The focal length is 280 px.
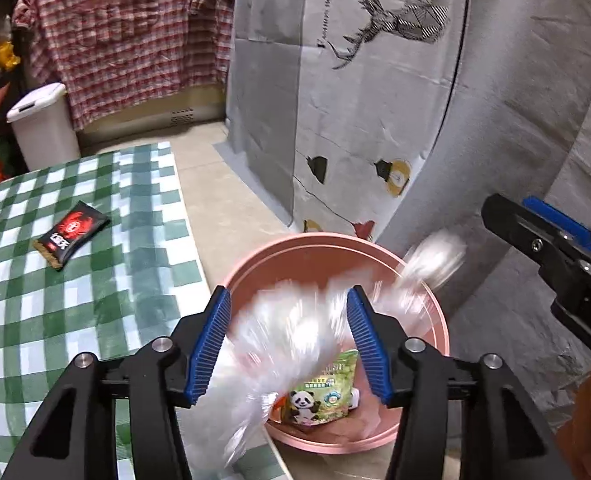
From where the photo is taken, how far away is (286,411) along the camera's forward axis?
13.88 inches

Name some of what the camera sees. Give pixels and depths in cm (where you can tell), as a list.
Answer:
- clear plastic bottle [285,334]
- green checked table [18,334]
- black snack packet [71,233]: 23.5 cm
- pink bin [317,249]: 35.1 cm

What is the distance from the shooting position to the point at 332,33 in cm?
36.3

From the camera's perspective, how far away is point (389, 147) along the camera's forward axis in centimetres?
38.3

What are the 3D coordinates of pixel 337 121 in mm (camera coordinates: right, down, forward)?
(73, -202, 445)

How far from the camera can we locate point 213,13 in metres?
0.718

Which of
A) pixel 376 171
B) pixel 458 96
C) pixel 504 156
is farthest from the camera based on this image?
pixel 376 171

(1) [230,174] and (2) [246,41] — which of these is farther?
(1) [230,174]

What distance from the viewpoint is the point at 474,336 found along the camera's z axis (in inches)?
12.36

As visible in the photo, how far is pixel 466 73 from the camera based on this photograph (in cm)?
23.0

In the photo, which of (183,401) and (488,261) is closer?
(183,401)

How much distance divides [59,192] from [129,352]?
0.271 meters

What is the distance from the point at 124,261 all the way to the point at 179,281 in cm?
6.4

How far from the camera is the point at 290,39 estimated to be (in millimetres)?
460

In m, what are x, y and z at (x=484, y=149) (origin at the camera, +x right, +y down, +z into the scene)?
(0.186, -0.085, 0.216)

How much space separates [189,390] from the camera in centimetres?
6.2

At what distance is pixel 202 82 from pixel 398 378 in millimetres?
1161

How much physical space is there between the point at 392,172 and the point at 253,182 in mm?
533
